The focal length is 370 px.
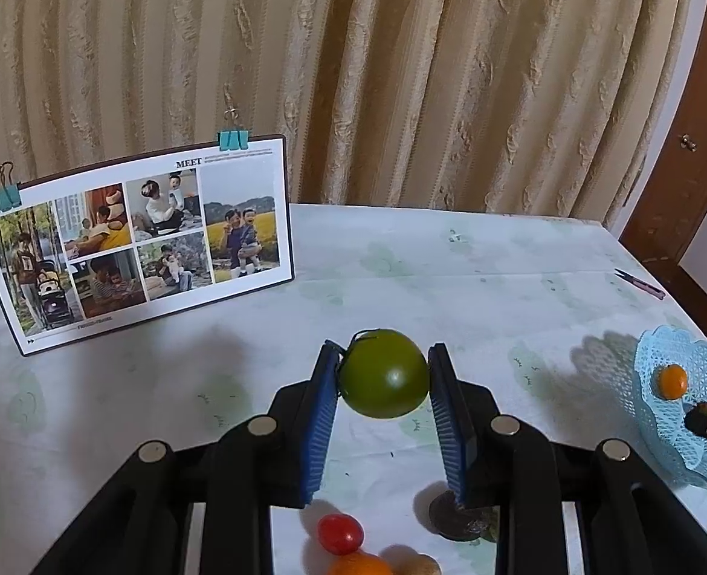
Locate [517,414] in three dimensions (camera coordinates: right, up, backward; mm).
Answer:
(137, -110, -281)

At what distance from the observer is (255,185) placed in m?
0.31

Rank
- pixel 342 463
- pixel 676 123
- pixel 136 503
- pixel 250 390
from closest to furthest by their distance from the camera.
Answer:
pixel 136 503, pixel 342 463, pixel 250 390, pixel 676 123

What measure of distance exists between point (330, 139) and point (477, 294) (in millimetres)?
500

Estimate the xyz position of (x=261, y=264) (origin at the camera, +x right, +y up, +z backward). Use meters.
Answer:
(-0.087, 0.021, -0.344)

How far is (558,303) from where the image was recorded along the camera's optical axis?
0.40 meters

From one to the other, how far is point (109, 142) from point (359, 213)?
2.052 ft

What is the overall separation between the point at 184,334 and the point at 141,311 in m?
0.04

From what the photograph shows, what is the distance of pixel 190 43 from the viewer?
20.88 inches

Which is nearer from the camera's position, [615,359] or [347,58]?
[615,359]

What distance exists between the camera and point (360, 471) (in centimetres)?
23.5

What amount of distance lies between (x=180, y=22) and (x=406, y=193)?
639 mm

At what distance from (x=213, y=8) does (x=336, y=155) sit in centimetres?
41.1

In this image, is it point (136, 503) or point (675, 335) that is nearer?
point (136, 503)

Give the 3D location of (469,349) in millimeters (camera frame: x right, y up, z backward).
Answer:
(107, -59, -333)

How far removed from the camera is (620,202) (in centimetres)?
99.9

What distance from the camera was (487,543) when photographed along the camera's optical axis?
0.20 meters

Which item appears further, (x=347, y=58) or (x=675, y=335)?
(x=347, y=58)

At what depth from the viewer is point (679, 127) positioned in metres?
1.04

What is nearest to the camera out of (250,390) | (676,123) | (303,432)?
(303,432)

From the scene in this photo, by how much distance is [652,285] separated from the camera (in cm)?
46.7

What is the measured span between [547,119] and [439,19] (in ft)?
1.61

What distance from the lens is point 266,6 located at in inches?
20.79
